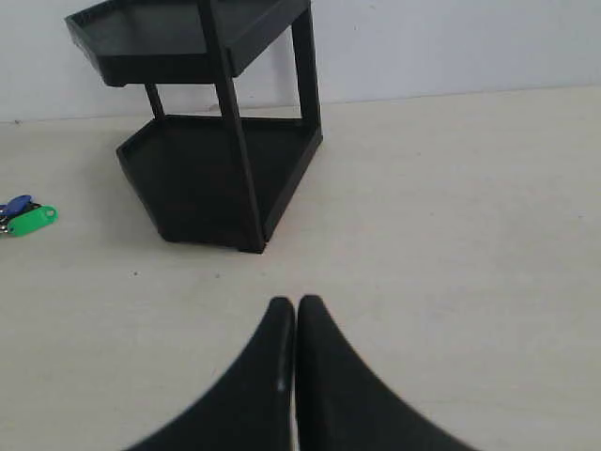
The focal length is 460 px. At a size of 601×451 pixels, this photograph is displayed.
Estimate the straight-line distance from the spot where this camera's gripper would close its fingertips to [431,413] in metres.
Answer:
0.20

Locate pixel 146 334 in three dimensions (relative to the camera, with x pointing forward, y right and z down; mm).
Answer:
(354, -116, 98)

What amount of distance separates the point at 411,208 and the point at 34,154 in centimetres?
51.8

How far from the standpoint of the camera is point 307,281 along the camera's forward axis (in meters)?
0.38

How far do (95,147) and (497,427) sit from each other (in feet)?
1.91

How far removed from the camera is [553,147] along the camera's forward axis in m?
0.51

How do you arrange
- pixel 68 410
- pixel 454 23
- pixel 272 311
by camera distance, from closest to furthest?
1. pixel 272 311
2. pixel 68 410
3. pixel 454 23

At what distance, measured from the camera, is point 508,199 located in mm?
439

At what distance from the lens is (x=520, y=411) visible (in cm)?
27.4

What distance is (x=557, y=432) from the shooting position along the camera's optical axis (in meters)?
0.26

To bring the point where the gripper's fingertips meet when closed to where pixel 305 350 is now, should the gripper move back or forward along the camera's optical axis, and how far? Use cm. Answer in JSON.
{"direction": "back", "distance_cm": 2.9}

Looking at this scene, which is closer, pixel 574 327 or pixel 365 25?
pixel 574 327

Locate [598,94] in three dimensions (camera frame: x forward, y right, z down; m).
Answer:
(0.596, 0.382, -0.142)

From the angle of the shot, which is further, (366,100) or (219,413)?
(366,100)

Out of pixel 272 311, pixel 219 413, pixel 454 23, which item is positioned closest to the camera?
pixel 219 413

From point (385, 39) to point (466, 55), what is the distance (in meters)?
0.11

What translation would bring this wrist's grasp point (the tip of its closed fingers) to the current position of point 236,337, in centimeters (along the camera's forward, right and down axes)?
(22.2, -4.6, 6.5)

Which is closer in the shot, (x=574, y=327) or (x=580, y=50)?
(x=574, y=327)

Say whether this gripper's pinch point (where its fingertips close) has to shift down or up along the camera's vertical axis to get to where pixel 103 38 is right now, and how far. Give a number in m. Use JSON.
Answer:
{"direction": "up", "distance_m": 0.173}

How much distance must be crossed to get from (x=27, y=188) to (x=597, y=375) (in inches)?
23.51

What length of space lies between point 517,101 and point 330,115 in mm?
243

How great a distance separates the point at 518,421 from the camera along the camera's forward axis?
26.9cm

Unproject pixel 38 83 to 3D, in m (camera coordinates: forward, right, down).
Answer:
(0.709, -0.395, -0.186)

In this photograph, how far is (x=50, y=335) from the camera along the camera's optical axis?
1.194 ft

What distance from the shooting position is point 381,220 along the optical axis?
436 mm

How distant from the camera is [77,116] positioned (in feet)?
2.41

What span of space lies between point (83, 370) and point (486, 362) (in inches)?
10.94
